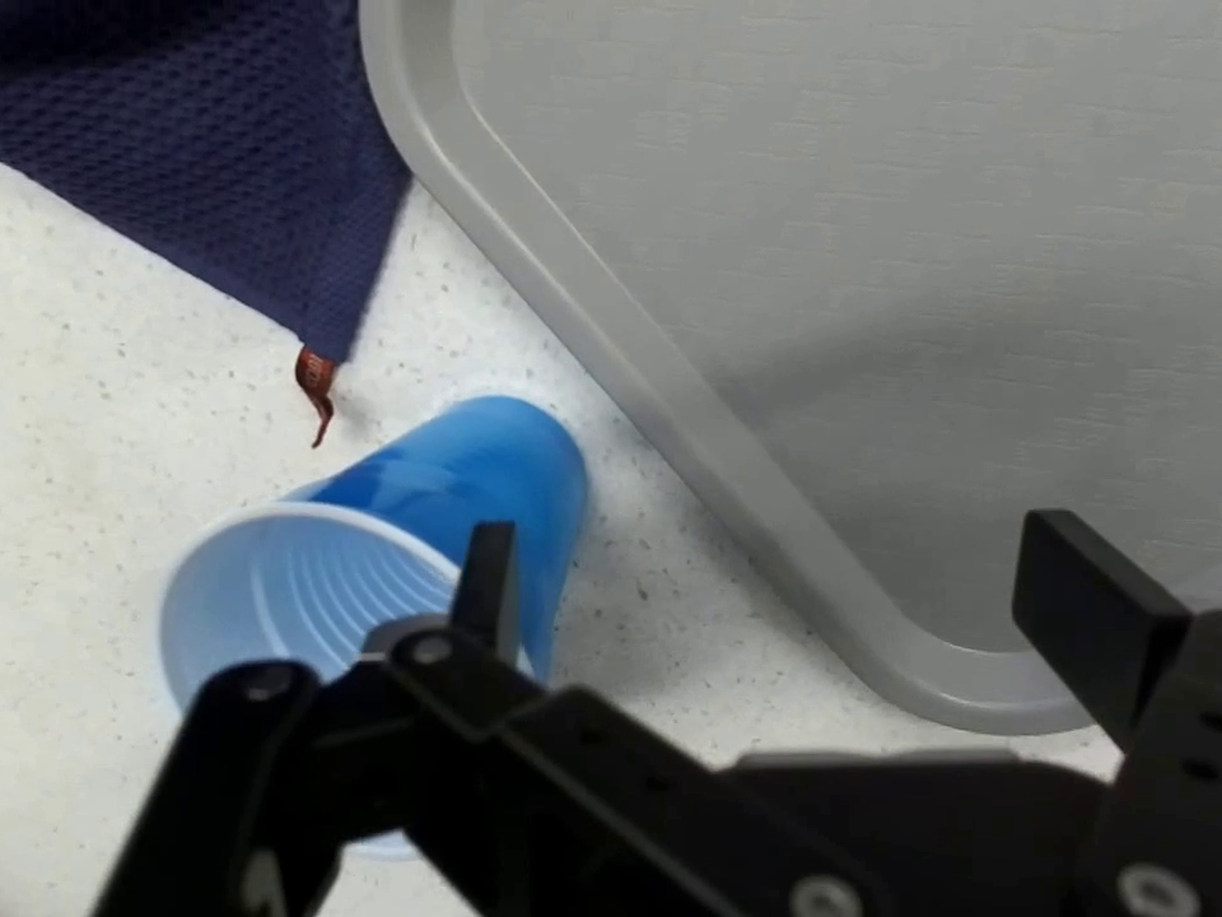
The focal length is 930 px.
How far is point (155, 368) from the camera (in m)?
0.322
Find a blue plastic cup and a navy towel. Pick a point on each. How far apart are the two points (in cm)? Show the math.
Blue plastic cup: at (334, 562), depth ≈ 25.7 cm
Navy towel: at (181, 110), depth ≈ 25.9 cm
Difference in the image plane ≈ 13.3 cm
Depth difference = 25.9 - 25.7 = 0.2 cm
Total distance = √(difference in the image plane² + depth difference²) = √(13.3² + 0.2²) = 13.3 cm
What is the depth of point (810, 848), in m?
0.073
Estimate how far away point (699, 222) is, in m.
0.259
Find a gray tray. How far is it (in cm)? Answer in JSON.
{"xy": [950, 250], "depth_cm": 24.7}
